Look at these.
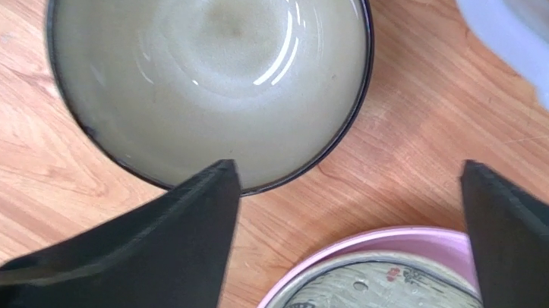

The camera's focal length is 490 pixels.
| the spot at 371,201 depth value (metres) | 0.288 |
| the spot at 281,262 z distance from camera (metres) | 0.307 |
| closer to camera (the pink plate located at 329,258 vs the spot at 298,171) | spot at 298,171 |
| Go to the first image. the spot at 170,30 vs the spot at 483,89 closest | spot at 170,30 |
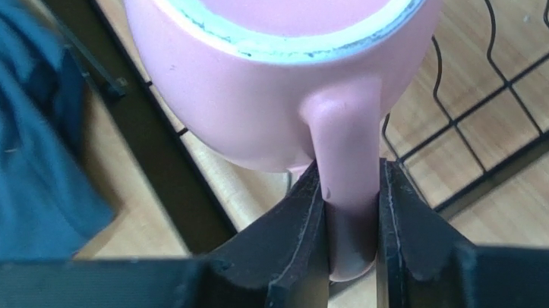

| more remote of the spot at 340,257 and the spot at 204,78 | spot at 340,257 |
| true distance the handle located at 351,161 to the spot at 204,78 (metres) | 0.034 |
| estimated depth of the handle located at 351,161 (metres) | 0.102 |
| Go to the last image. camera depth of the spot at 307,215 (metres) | 0.099 |
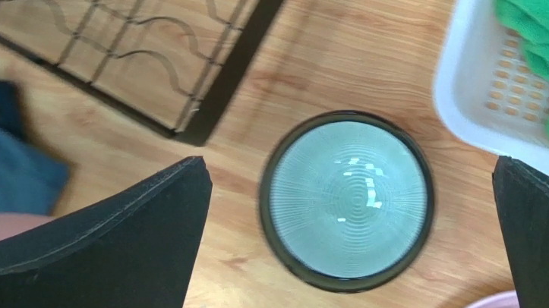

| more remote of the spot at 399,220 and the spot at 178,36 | spot at 178,36 |
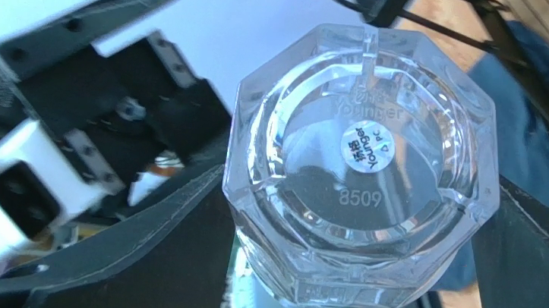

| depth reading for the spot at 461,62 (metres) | 0.586 |
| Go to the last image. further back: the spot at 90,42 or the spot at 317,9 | spot at 317,9 |
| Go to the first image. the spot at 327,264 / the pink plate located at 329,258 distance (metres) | 0.003 |
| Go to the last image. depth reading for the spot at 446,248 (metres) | 0.110 |
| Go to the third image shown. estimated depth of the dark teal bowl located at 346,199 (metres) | 0.384 |
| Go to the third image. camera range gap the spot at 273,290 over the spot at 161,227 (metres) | 0.306 |
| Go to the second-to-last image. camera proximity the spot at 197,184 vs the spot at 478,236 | spot at 197,184 |
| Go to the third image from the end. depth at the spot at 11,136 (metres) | 0.341 |
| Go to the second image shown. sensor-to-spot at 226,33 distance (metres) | 0.084 |
